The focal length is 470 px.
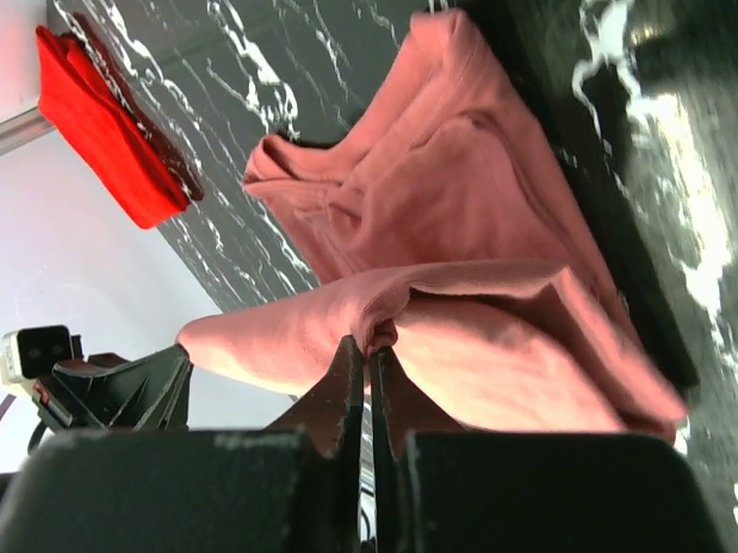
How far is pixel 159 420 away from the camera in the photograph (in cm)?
33.0

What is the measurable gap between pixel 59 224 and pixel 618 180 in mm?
773

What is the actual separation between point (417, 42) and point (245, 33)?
0.133 m

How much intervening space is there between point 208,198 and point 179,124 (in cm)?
8.8

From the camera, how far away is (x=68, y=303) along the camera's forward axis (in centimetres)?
70.7

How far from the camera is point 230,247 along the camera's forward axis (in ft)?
1.754

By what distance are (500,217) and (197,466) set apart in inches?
7.18

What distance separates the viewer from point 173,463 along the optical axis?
0.032 meters

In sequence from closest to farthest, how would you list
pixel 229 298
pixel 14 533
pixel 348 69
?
pixel 14 533 < pixel 348 69 < pixel 229 298

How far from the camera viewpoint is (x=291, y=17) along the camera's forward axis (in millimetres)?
235

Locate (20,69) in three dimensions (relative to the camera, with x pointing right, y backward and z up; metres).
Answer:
(-0.406, -0.546, 0.241)

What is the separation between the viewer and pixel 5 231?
665 millimetres

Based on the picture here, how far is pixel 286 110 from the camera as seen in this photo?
28.9 centimetres

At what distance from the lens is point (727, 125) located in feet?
0.449

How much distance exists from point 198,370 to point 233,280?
274mm

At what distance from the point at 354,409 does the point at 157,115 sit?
1.429 feet

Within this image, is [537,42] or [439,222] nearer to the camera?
[537,42]

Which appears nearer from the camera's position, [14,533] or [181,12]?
[14,533]

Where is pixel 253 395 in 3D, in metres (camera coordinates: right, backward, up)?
(-0.213, -0.858, -0.219)

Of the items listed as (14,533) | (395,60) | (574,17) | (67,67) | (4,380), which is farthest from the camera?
(67,67)

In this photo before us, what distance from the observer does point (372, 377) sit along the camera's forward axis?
0.348 feet

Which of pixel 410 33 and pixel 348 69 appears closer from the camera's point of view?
pixel 410 33

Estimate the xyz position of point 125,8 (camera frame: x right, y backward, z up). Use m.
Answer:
(-0.182, -0.350, 0.200)
